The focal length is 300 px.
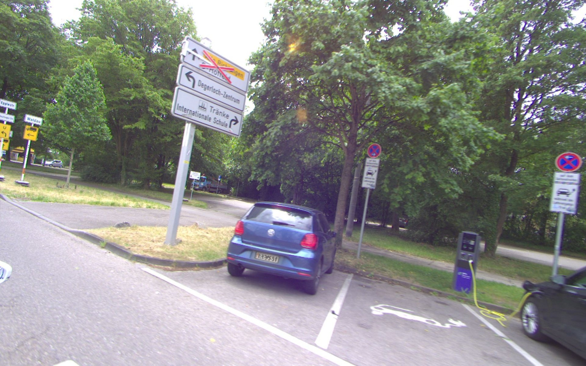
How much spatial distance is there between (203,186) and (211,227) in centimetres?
4135

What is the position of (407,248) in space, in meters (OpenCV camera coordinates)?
(5.22, 2.53, 13.82)

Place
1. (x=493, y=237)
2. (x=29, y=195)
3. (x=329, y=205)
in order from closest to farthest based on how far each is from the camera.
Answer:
(x=29, y=195) → (x=493, y=237) → (x=329, y=205)

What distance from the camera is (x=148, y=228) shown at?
8.08 m

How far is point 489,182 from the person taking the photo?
1345cm

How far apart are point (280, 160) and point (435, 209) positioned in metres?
10.2

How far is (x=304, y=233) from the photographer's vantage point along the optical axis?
494 cm

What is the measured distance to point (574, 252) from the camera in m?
26.7

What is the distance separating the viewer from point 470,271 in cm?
716

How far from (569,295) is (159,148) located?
2557 cm

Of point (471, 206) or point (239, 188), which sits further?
point (239, 188)

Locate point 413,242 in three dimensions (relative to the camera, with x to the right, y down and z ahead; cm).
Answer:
(632, 265, 1604)

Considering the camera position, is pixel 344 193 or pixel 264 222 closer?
pixel 264 222

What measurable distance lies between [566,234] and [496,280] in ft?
82.7

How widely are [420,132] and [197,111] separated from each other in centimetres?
580

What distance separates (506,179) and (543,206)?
20.9m

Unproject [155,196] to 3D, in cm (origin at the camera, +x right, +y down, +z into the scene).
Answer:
(-1044, 36, 2267)

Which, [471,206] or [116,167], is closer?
[471,206]

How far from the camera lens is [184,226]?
9882 mm

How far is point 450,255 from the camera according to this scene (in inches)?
527

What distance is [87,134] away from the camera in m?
15.5

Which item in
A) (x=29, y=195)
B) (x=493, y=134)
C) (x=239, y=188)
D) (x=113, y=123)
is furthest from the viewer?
(x=239, y=188)

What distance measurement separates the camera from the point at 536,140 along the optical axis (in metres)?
11.8
